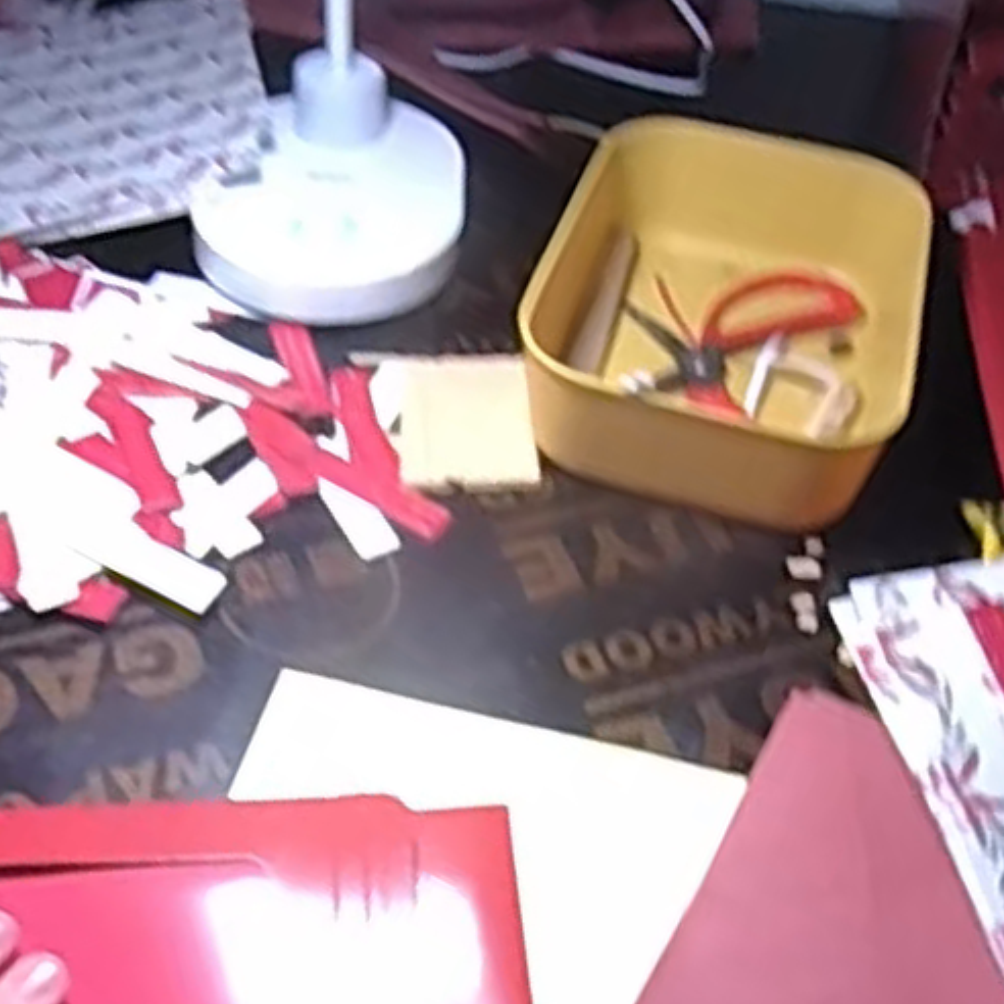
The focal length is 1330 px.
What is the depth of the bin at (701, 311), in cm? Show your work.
Opposite edges: (515, 321), (922, 321)
Real span ≈ 16.6 cm
Span in pixels = 922 - 515 = 407 px
Depth = focal length * real span / span in pixels = 1330 * 16.6 / 407 = 54.2 cm
